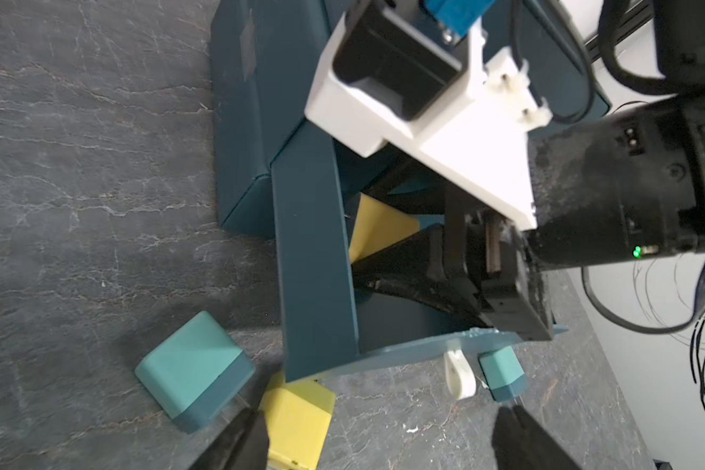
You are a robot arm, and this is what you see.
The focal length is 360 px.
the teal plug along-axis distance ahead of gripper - 7 cm
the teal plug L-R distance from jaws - left: 10 cm
